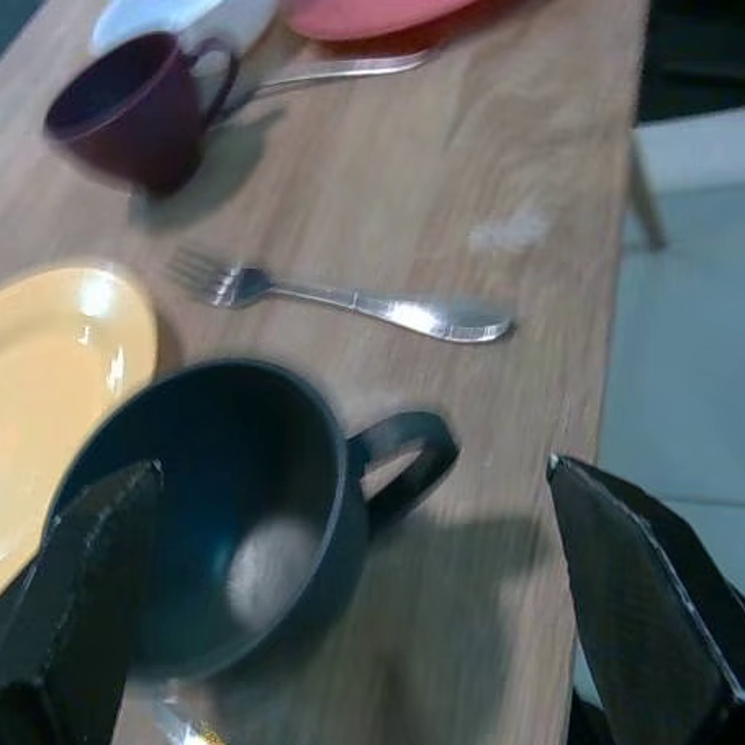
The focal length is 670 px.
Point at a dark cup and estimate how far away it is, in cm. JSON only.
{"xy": [128, 118], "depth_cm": 35.7}
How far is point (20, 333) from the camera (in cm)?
36.8
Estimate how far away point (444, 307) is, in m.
0.265
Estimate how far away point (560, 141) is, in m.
0.292
